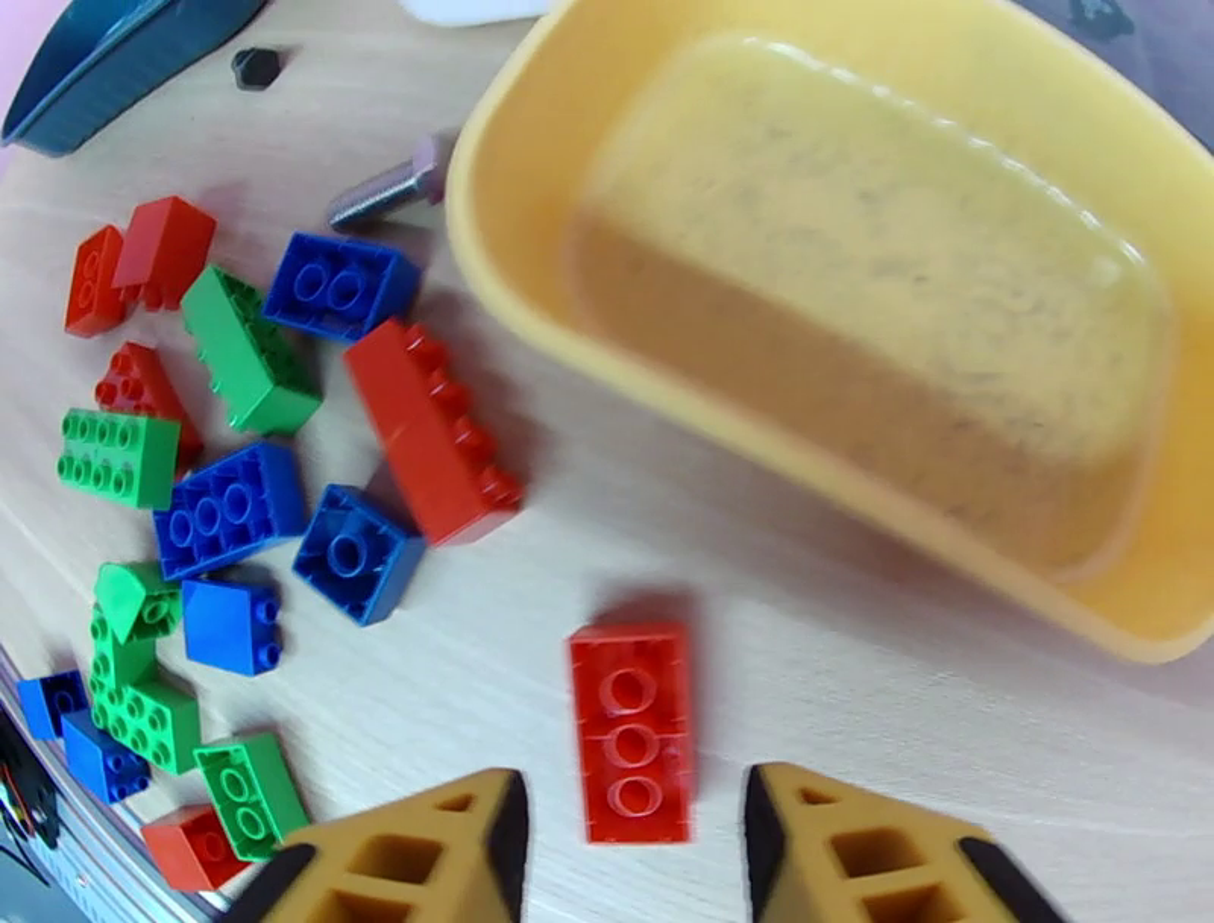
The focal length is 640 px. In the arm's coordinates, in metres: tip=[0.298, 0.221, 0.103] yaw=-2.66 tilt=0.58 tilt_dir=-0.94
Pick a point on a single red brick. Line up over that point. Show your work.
Single red brick: at (630, 732)
Going straight down, the gripper lands at: (662, 688)
Offset right in the picture ≈ -0.009 m
Offset up in the picture ≈ -0.013 m
Picture right, in the arm's axes = (cos(yaw), sin(yaw)) = (cos(-2.66), sin(-2.66)) = (-0.886, -0.463)
Picture up, in the arm's axes = (-sin(yaw), cos(yaw)) = (0.463, -0.886)
Move = offset right × picture right + offset up × picture up = -0.009 × (-0.886, -0.463) + (-0.013) × (0.463, -0.886) = (0.002, 0.016) m
Target = tip + move = (0.298, 0.221) + (0.002, 0.016) = (0.300, 0.237) m
Length of the move = √(0.002² + 0.016²) = 0.016 m
Lined up before the move (within 0.02 m)? 0.016 < 0.02, so yes
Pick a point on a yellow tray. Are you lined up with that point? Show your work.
Yellow tray: at (492, 258)
Going straight down, the gripper lands at: (662, 688)
Offset right in the picture ≈ -0.034 m
Offset up in the picture ≈ 0.100 m
Picture right, in the arm's axes = (cos(yaw), sin(yaw)) = (cos(-2.66), sin(-2.66)) = (-0.886, -0.463)
Picture up, in the arm's axes = (-sin(yaw), cos(yaw)) = (0.463, -0.886)
Move = offset right × picture right + offset up × picture up = -0.034 × (-0.886, -0.463) + 0.100 × (0.463, -0.886) = (0.076, -0.073) m
Target = tip + move = (0.298, 0.221) + (0.076, -0.073) = (0.374, 0.148) m
Length of the move = √(0.076² + (-0.073)²) = 0.105 m
Lined up (within 0.02 m)? 0.105 ≥ 0.02, so no
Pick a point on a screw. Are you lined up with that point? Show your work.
Screw: at (387, 187)
Going straight down, the gripper lands at: (662, 688)
Offset right in the picture ≈ -0.090 m
Offset up in the picture ≈ 0.155 m
Picture right, in the arm's axes = (cos(yaw), sin(yaw)) = (cos(-2.66), sin(-2.66)) = (-0.886, -0.463)
Picture up, in the arm's axes = (-sin(yaw), cos(yaw)) = (0.463, -0.886)
Move = offset right × picture right + offset up × picture up = -0.090 × (-0.886, -0.463) + 0.155 × (0.463, -0.886) = (0.152, -0.096) m
Target = tip + move = (0.298, 0.221) + (0.152, -0.096) = (0.450, 0.125) m
Length of the move = √(0.152² + (-0.096)²) = 0.180 m
Lined up (within 0.02 m)? 0.180 ≥ 0.02, so no
